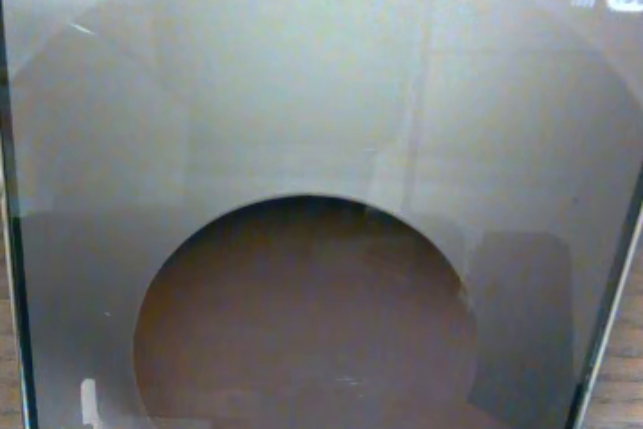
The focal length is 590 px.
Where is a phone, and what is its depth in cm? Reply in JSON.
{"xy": [329, 153], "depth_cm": 7.7}
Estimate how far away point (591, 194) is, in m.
0.079
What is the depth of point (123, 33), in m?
0.071
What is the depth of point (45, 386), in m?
0.090
